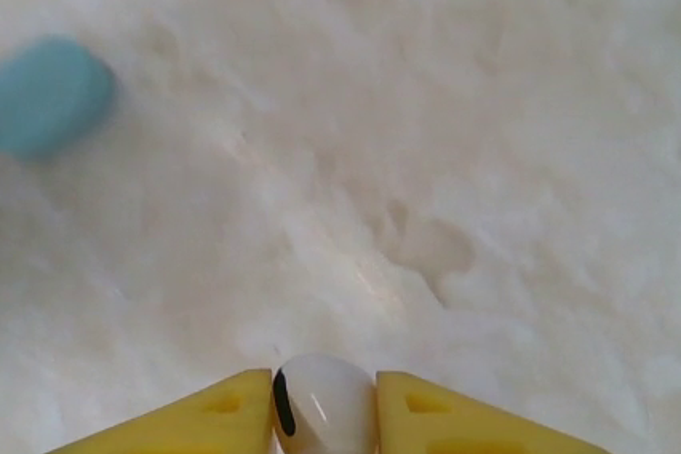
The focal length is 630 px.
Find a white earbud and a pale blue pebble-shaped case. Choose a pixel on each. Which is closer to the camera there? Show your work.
White earbud: at (325, 397), depth ≈ 8.3 cm
Pale blue pebble-shaped case: at (48, 96), depth ≈ 26.1 cm
Depths: 8.3 < 26.1
Answer: white earbud
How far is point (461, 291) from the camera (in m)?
0.238
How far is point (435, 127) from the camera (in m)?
0.254
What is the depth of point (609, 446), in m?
0.218
